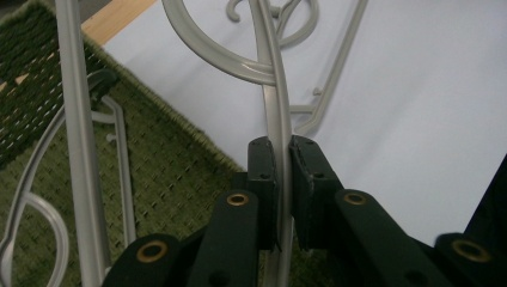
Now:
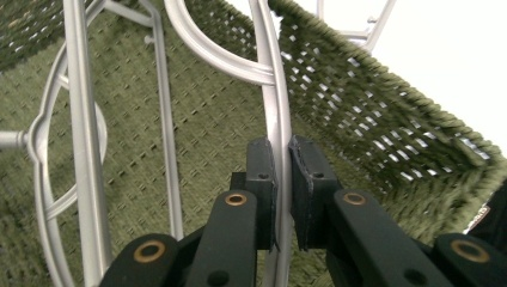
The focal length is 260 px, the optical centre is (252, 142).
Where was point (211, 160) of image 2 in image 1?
hidden
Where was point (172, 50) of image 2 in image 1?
[134, 142]
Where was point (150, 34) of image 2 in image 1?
[111, 131]
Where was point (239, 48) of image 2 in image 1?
[189, 142]
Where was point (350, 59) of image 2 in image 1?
hidden
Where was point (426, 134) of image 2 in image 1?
hidden
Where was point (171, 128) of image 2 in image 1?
[132, 223]
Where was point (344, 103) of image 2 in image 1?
hidden
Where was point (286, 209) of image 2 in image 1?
moved
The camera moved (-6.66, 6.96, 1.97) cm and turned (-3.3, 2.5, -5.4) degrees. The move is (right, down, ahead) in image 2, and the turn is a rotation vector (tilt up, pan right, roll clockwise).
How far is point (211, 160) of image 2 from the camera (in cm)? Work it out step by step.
In image 1: hidden, so can't triangulate
Depth by eye ≈ 24.2 cm
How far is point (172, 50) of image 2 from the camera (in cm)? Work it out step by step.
In image 1: (134, 142)
Lens distortion: small
Corrected for the turn = (134, 142) rotated by (3.3, -2.5, 5.4) degrees = (121, 115)
Parallax in y = 115 - 50 = 65 px
Pixels from centre = 115 - 142 = -27 px
Depth = (focal length × move down - pixels from centre × move ahead) / parallax = (260 × 6.96 - (-27) × 1.97) / 65 = (1809.6 - (-53.19)) / 65 = 1862.79 / 65 = 28.7 cm
